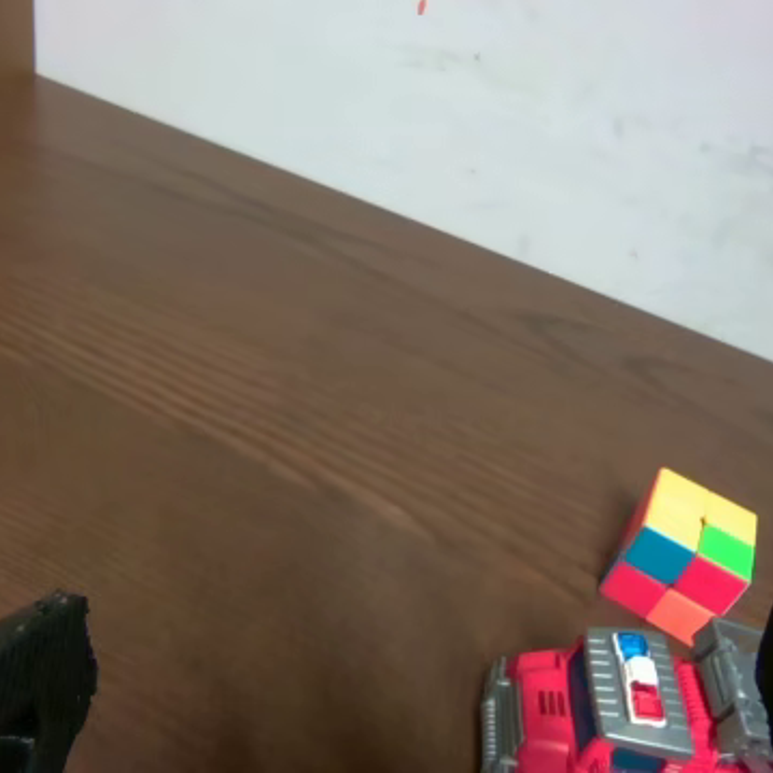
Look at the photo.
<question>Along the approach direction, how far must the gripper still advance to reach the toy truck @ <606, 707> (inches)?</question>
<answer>About 2.9 in along the axis.</answer>
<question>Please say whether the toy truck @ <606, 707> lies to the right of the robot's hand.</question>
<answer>Yes</answer>
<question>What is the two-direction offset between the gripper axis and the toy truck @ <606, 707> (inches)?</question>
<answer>It's 2.2 in to the right and 4.1 in down in the gripper's frame.</answer>
